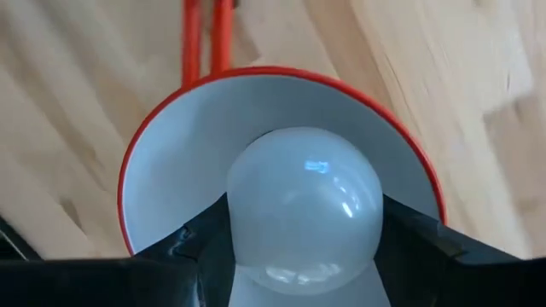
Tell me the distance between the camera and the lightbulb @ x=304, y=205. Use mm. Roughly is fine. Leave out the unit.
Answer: 84
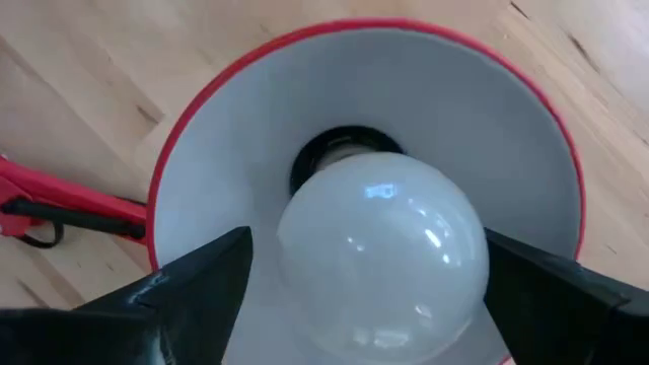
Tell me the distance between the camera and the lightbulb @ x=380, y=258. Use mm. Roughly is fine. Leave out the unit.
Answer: 85
